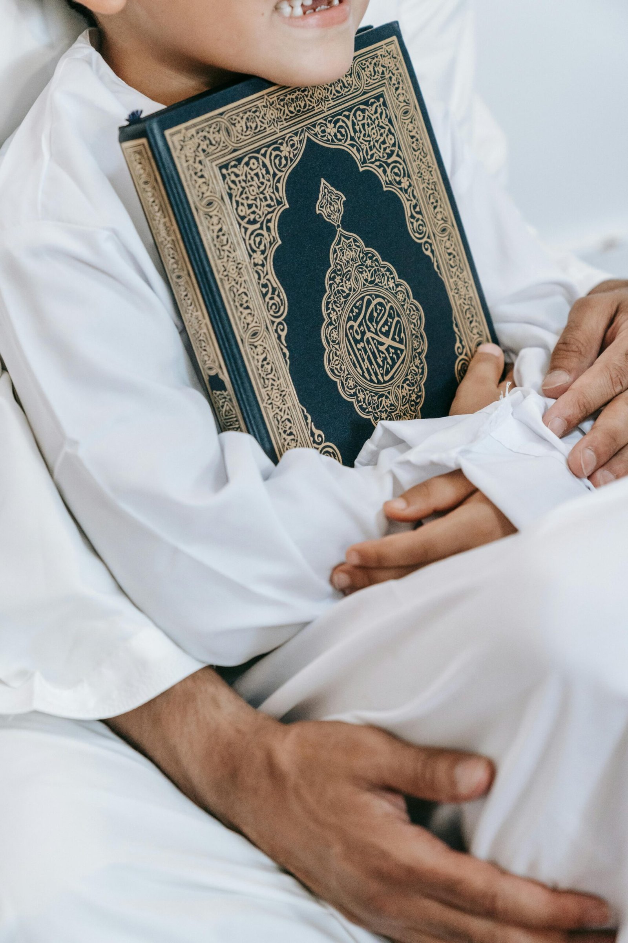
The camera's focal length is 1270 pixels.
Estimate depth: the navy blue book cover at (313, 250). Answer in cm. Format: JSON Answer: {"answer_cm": 77.9}
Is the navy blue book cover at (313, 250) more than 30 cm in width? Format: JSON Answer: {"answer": false}
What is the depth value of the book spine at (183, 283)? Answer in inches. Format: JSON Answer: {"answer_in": 29.2}
